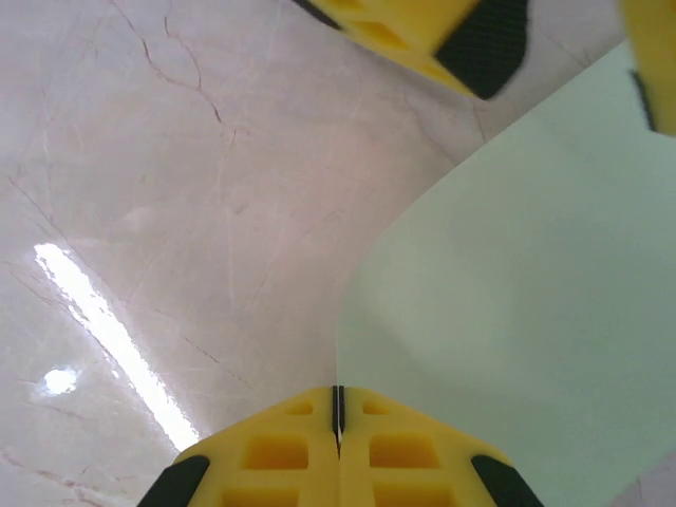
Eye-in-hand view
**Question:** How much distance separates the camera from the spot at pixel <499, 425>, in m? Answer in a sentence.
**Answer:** The spot at pixel <499, 425> has a depth from the camera of 0.114 meters.

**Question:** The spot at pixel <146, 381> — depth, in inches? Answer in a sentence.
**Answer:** The distance between the lens and the spot at pixel <146, 381> is 4.4 inches.

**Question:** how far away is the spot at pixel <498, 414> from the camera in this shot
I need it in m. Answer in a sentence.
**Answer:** Relative to the camera, the spot at pixel <498, 414> sits at a depth of 0.114 meters.

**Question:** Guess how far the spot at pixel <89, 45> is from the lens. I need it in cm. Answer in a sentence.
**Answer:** From the viewpoint of this photo, the spot at pixel <89, 45> is 12.0 centimeters away.

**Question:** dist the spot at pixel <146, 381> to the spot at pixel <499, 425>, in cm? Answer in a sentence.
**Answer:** The straight-line distance between the spot at pixel <146, 381> and the spot at pixel <499, 425> is 9.8 centimeters.

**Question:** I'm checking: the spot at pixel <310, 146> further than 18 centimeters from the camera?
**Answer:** No

